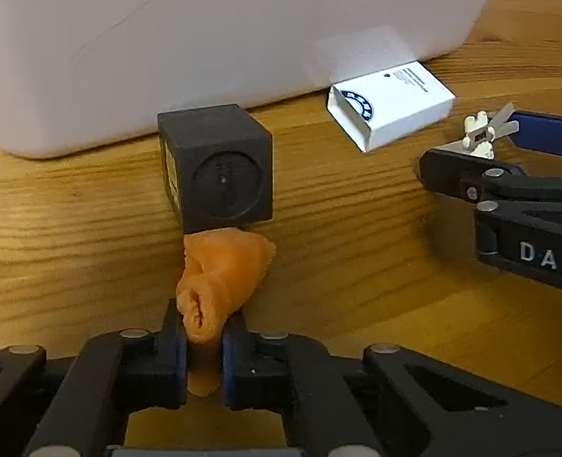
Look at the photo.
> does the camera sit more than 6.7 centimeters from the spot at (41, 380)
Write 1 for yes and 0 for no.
1
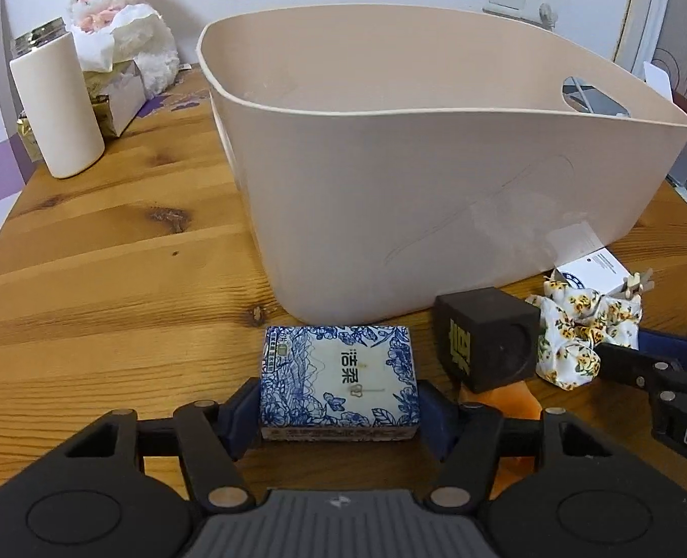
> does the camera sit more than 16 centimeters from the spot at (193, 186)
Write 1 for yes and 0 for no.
1
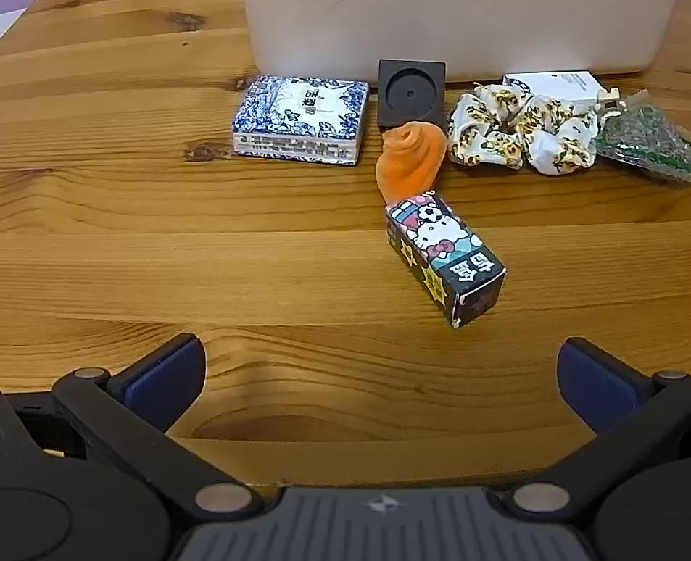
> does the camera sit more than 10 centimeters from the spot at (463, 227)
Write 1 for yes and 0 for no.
1
